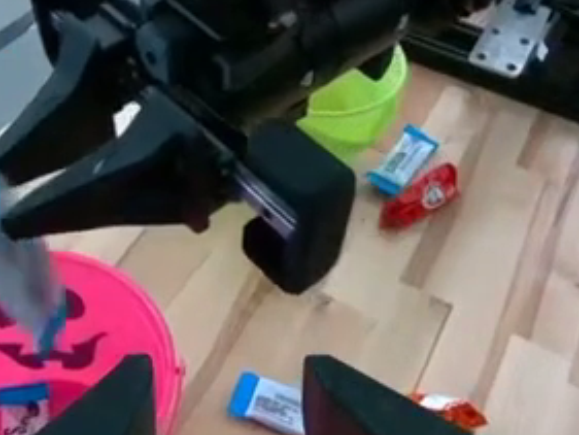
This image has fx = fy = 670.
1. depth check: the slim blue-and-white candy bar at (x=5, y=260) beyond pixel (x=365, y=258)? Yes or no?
No.
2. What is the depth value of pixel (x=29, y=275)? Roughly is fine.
25 centimeters.
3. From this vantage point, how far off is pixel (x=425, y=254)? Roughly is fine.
55 centimeters.
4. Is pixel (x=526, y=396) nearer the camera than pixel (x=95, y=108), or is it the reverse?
Pixel (x=95, y=108).
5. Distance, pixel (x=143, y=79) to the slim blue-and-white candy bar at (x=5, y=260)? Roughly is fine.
9 centimeters.
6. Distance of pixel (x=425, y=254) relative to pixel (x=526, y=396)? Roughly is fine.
13 centimeters.
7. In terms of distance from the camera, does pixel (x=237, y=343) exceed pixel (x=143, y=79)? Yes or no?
Yes.
